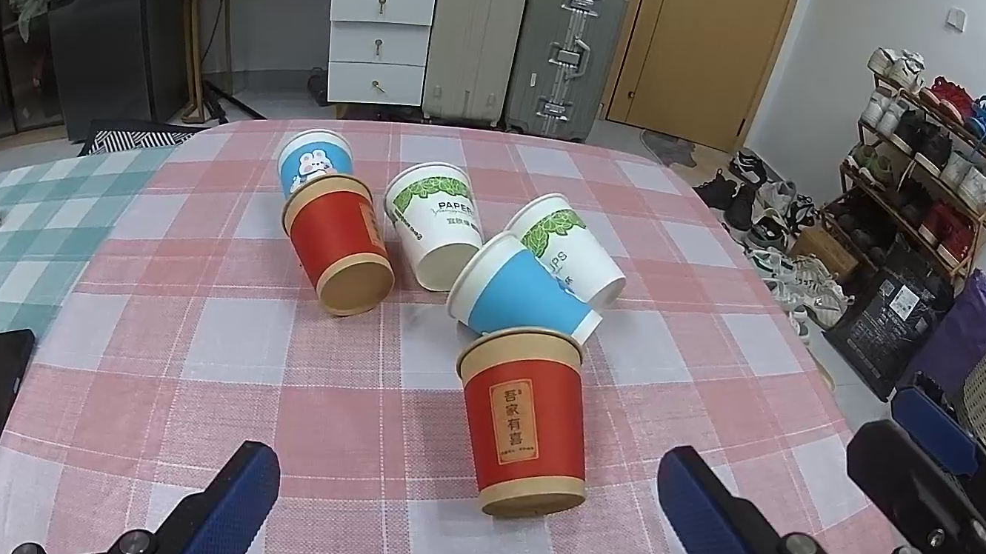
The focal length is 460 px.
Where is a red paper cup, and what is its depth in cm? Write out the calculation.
Pixel: (522, 379)
Edges: (468, 424), (582, 421)
Span in pixels = sqrt((582 - 468)^2 + (424 - 421)^2) = 114 px
Real span: about 5.8 cm
Distance from the camera = focal length * real span / span in pixels = 460 * 5.8 / 114 = 23.4 cm
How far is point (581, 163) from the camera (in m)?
0.563
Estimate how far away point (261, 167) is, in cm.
44.1
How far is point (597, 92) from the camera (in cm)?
149.6
